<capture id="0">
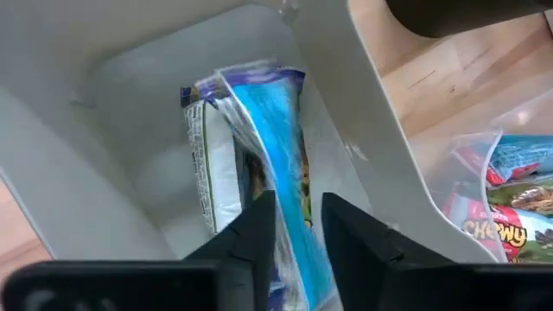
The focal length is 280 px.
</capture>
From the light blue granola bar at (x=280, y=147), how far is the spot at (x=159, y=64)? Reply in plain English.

The segment joining the light blue granola bar at (x=280, y=147) and the spot at (x=159, y=64) has a length of 8.4 centimeters.

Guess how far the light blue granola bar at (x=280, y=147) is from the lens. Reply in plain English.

The light blue granola bar at (x=280, y=147) sits 12.8 centimeters from the camera.

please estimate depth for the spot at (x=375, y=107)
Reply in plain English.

The camera's distance to the spot at (x=375, y=107) comes out to 13.5 centimeters.

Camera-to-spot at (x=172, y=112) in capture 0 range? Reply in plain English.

The spot at (x=172, y=112) in capture 0 sits 15.4 centimeters from the camera.

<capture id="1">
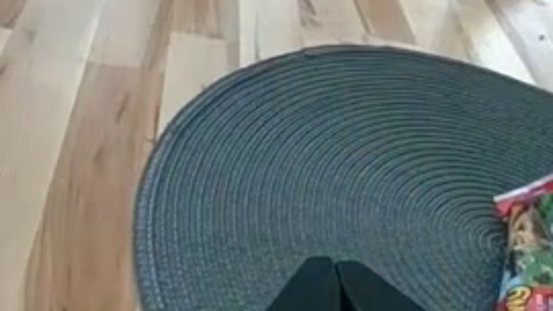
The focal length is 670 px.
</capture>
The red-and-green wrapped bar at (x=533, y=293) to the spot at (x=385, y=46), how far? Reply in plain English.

From the red-and-green wrapped bar at (x=533, y=293) to the spot at (x=385, y=46) it is 24.1 centimeters.

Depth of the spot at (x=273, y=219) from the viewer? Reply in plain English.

Measured from the camera, the spot at (x=273, y=219) is 31.0 centimeters away.

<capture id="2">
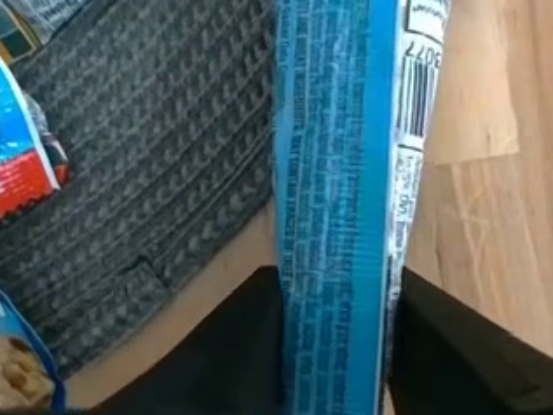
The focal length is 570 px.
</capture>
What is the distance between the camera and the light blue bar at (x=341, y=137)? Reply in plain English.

Relative to the camera, the light blue bar at (x=341, y=137) sits at a depth of 9.2 centimeters.

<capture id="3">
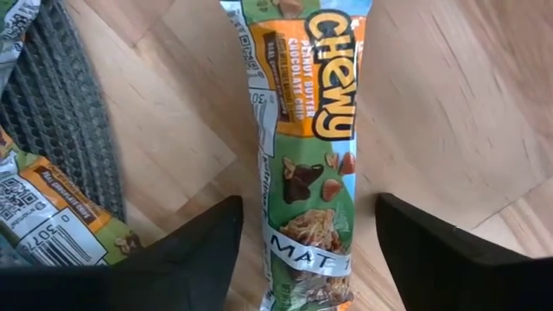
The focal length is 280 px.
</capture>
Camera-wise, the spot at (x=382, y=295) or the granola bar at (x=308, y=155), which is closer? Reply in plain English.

Between the spot at (x=382, y=295) and the granola bar at (x=308, y=155), the one more in the foreground is the granola bar at (x=308, y=155).

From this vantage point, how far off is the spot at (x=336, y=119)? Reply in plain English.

From where the picture was taken, the spot at (x=336, y=119) is about 6.8 centimeters away.

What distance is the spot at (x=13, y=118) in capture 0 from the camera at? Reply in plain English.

Seen from the camera, the spot at (x=13, y=118) in capture 0 lies at a depth of 8.7 centimeters.

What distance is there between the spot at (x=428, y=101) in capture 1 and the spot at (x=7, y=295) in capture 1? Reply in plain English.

The distance separating the spot at (x=428, y=101) in capture 1 and the spot at (x=7, y=295) in capture 1 is roughly 28.2 centimeters.

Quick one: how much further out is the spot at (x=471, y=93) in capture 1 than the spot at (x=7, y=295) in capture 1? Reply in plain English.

Relative to the camera, the spot at (x=471, y=93) in capture 1 is deeper than the spot at (x=7, y=295) in capture 1 by 20.3 centimeters.

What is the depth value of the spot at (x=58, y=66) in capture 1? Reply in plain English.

The range from the camera to the spot at (x=58, y=66) in capture 1 is 36.5 centimeters.

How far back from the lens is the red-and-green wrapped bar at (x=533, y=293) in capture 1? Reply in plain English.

The red-and-green wrapped bar at (x=533, y=293) in capture 1 is at a depth of 27.4 centimeters.

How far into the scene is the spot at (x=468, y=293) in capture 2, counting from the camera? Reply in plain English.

The range from the camera to the spot at (x=468, y=293) in capture 2 is 12.0 centimeters.

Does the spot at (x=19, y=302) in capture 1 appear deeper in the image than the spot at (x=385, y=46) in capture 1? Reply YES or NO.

NO

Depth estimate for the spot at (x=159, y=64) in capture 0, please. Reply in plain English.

Measured from the camera, the spot at (x=159, y=64) in capture 0 is 15.1 centimeters away.

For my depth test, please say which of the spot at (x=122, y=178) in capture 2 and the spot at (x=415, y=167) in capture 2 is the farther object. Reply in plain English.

From the camera's viewpoint, the farther of the spot at (x=122, y=178) in capture 2 and the spot at (x=415, y=167) in capture 2 is the spot at (x=122, y=178) in capture 2.

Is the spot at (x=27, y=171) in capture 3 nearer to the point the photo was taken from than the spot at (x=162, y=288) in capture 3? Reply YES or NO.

NO

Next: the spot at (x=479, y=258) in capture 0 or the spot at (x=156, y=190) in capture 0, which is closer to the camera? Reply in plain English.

Looking at the spot at (x=479, y=258) in capture 0 and the spot at (x=156, y=190) in capture 0, the camera sits closer to the spot at (x=479, y=258) in capture 0.

